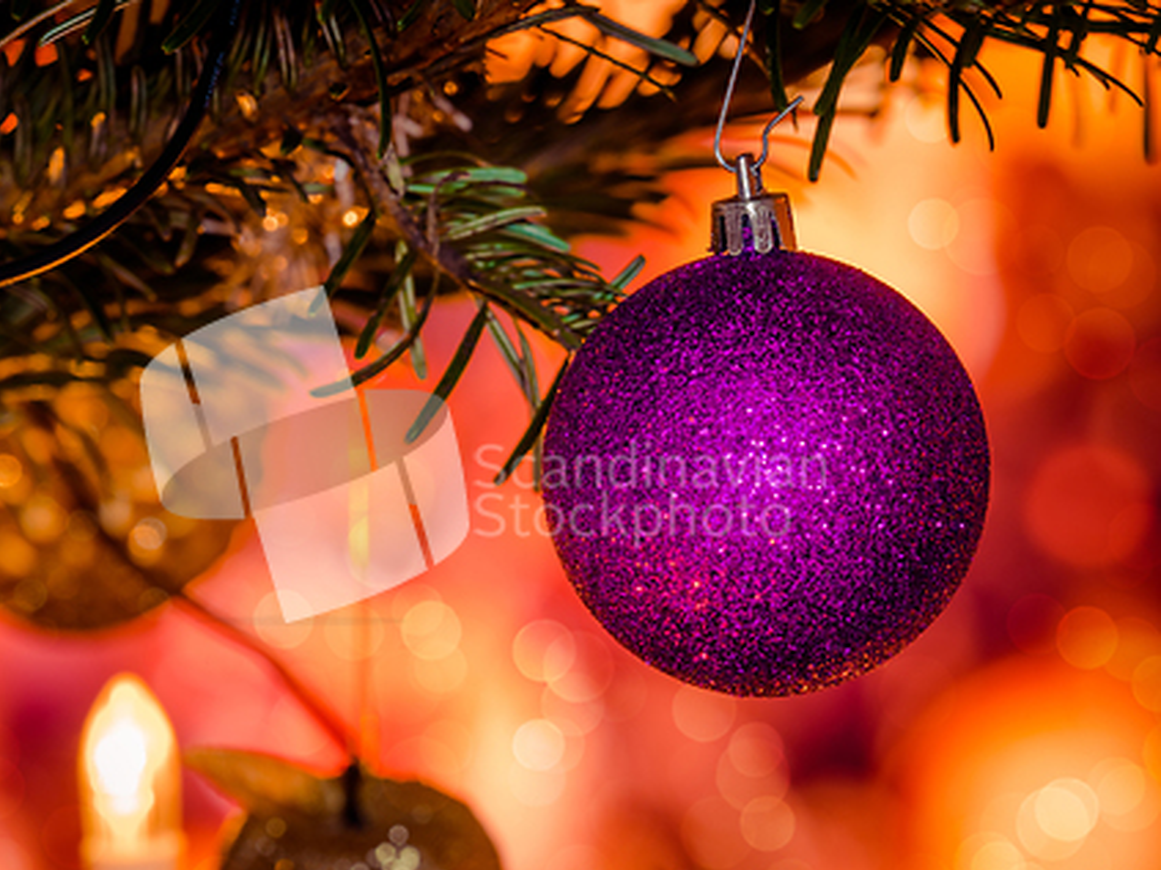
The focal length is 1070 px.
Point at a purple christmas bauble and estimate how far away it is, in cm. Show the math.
Pixel: (764, 470)
Edge pixels: (566, 569), (967, 377)
Size in the image = √((967 − 566)² + (569 − 377)²) = 445 px
Physical size ≈ 6.0 cm
Distance from the camera = focal length × physical size ÷ size in the image = 1070 × 6.0 ÷ 445 = 14.4 cm
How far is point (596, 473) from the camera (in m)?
0.146
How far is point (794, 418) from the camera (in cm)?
14.0
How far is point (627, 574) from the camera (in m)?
0.147
